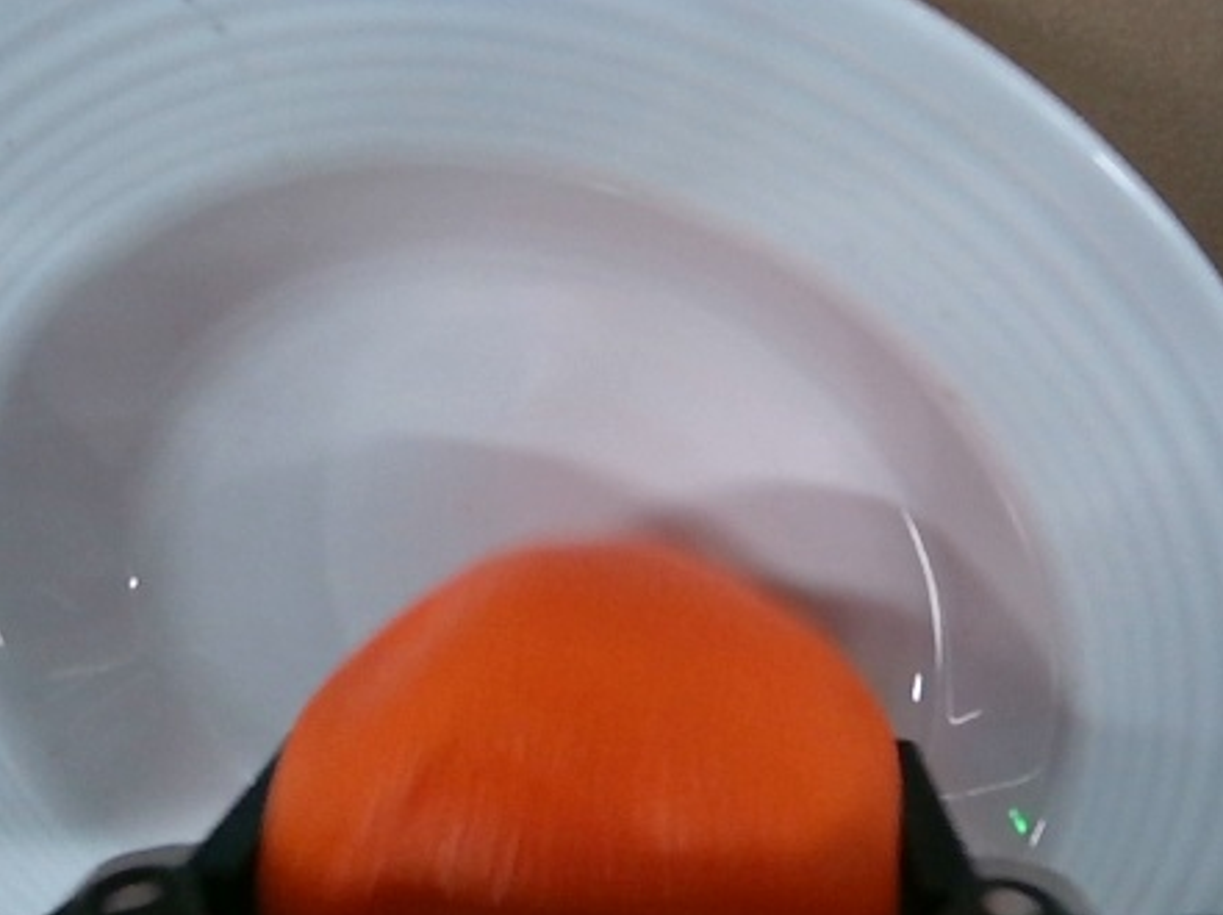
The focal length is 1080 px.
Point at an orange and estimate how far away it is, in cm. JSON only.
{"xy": [586, 805], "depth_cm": 10.9}
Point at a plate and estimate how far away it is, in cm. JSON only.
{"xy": [320, 231], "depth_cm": 13.8}
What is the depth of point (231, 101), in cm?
11.9
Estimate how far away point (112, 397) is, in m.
0.152
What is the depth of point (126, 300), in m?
0.140
